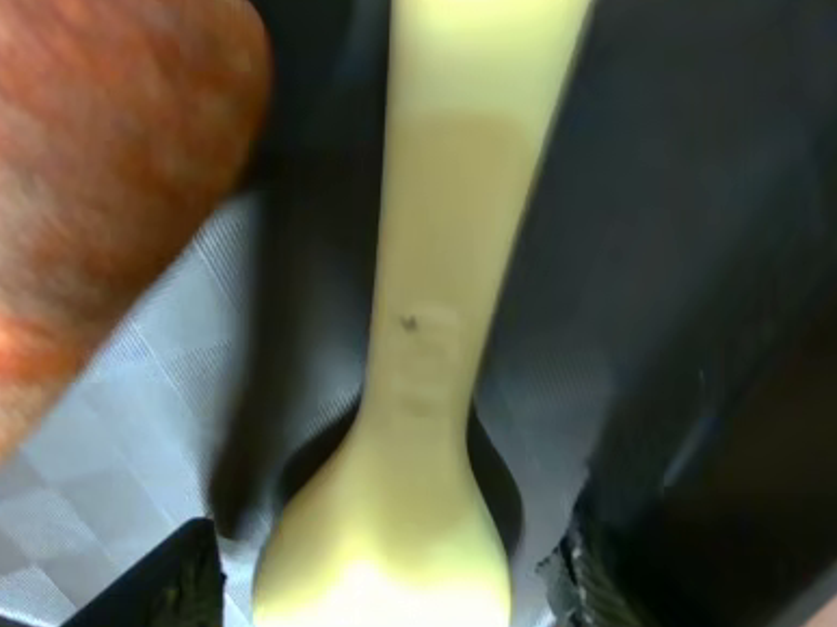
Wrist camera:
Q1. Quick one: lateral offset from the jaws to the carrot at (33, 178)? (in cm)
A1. It's 2.4 centimeters to the left.

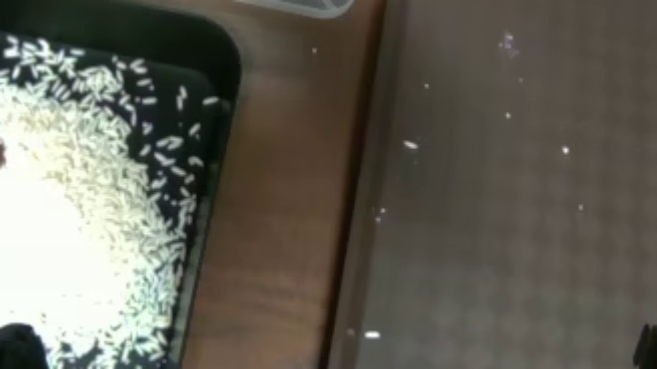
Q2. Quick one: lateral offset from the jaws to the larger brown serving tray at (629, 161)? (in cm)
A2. It's 15.5 centimeters to the right.

